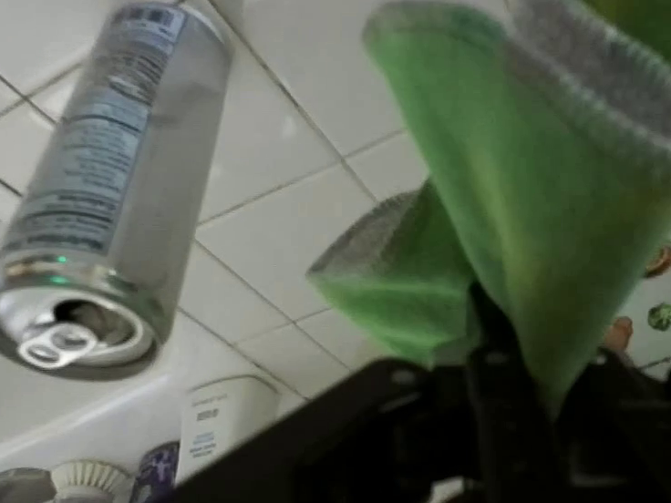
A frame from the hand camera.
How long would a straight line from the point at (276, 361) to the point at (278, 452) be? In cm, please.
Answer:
42.7 centimeters
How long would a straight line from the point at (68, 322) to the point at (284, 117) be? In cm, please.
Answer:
16.9 centimeters
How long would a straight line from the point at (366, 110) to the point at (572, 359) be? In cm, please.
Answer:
23.9 centimeters
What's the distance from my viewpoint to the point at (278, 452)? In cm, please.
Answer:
10.0 centimeters
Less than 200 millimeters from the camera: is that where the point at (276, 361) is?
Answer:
no
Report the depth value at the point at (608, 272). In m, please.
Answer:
0.105 meters
